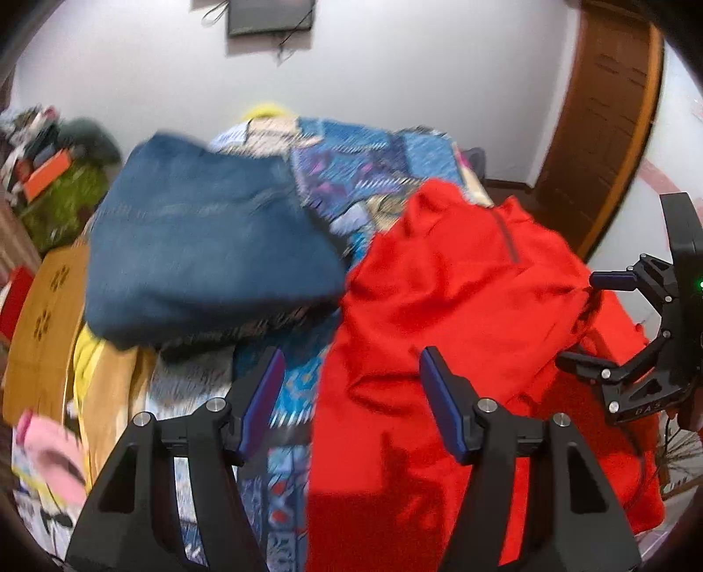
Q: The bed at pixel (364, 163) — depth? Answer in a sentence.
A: The distance from the camera to the bed at pixel (364, 163) is 19 in.
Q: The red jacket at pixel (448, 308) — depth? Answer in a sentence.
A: The distance from the camera to the red jacket at pixel (448, 308) is 12 in.
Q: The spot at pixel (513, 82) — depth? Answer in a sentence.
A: The distance from the camera to the spot at pixel (513, 82) is 46 in.
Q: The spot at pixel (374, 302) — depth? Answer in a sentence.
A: The distance from the camera to the spot at pixel (374, 302) is 11 in.
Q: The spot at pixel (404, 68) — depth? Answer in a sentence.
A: The distance from the camera to the spot at pixel (404, 68) is 42 in.
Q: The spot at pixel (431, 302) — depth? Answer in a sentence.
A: The distance from the camera to the spot at pixel (431, 302) is 11 in.
